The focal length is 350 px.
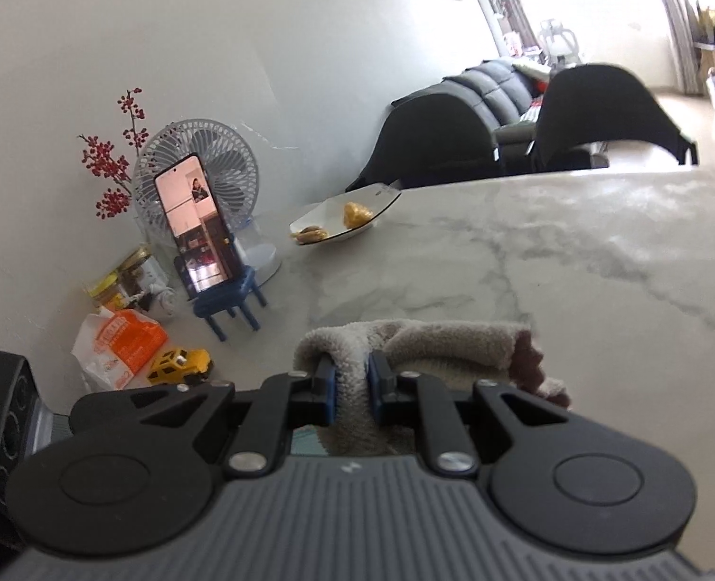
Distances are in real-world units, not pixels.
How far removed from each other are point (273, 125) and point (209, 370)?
2.560 ft

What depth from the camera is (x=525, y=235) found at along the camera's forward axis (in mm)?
332

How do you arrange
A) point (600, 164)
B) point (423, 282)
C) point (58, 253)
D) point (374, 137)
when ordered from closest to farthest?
point (423, 282), point (58, 253), point (600, 164), point (374, 137)

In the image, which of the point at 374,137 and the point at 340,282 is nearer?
the point at 340,282

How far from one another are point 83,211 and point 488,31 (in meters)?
3.609

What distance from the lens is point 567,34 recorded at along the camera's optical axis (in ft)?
7.379

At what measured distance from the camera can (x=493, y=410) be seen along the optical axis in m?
0.072

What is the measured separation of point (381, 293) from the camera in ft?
1.165

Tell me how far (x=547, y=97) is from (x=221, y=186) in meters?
0.898

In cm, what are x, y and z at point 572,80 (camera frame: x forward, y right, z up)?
(72.7, 61.4, 58.4)

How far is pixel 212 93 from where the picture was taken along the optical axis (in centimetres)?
72.7

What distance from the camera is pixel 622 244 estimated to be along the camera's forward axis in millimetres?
253

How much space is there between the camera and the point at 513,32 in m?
2.923

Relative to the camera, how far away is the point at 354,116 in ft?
3.829

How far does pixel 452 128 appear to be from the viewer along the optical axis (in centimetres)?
97.9

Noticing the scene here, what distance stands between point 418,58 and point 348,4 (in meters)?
0.566

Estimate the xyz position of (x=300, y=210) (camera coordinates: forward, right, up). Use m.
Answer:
(0.713, -0.119, 0.165)

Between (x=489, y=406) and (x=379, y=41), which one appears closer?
(x=489, y=406)

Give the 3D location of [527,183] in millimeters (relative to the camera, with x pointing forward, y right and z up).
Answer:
(420, 229, 142)

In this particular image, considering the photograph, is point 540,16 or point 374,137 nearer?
point 374,137

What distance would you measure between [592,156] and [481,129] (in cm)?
41.1

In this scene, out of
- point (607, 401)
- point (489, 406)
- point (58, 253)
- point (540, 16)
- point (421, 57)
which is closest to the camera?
point (489, 406)

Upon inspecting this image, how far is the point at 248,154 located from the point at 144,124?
0.350 m
